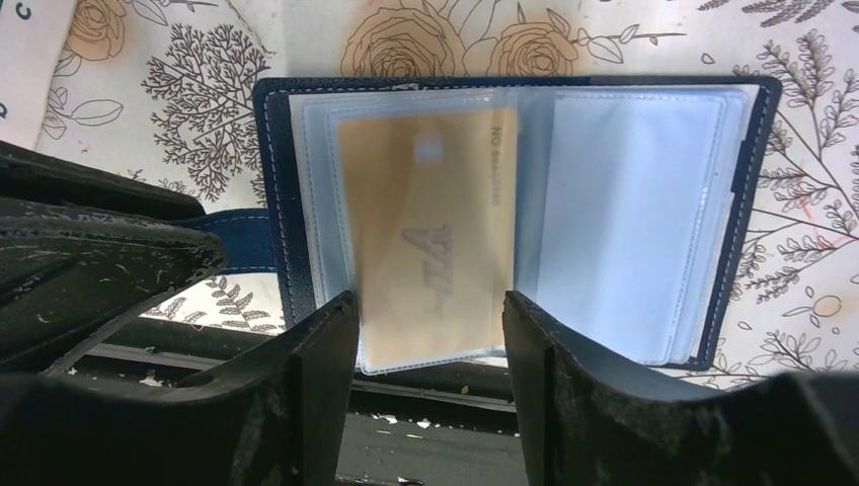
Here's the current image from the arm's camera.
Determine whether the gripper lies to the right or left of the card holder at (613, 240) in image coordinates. Left.
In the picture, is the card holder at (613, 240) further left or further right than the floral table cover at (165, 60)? Right.
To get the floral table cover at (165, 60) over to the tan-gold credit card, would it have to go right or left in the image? Right.
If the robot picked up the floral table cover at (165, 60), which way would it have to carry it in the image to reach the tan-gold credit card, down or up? Down.
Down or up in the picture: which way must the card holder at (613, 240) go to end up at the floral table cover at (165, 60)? Up.
